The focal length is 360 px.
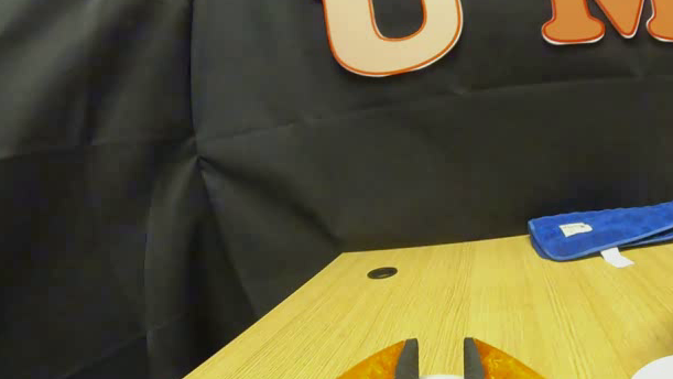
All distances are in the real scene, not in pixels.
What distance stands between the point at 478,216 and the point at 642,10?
59.7cm

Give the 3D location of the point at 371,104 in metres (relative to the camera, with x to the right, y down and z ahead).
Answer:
(0.065, -0.194, 0.690)

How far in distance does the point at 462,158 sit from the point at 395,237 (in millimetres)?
249

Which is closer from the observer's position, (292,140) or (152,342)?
(152,342)

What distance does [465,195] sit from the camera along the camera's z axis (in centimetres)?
67.3

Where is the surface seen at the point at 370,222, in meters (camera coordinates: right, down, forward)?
(0.074, 0.081, 0.774)

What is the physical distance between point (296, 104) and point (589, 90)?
0.594 meters

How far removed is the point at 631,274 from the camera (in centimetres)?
34.7

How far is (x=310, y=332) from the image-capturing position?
1.514ft

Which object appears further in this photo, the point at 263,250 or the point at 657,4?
the point at 263,250

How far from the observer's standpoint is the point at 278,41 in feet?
2.378

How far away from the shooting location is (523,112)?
0.575m

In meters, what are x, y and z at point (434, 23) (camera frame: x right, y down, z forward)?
(0.169, -0.369, 0.599)

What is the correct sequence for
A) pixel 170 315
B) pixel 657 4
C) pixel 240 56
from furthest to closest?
pixel 240 56, pixel 170 315, pixel 657 4

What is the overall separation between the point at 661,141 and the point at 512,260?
0.407m

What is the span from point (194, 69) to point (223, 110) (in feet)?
0.501

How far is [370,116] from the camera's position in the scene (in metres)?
0.697

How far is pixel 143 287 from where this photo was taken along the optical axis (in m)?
0.603

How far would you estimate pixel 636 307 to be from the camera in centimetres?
27.4

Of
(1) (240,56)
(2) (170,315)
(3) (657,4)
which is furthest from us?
(1) (240,56)

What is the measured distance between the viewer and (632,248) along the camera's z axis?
16.36 inches

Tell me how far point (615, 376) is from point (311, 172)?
2.253 ft
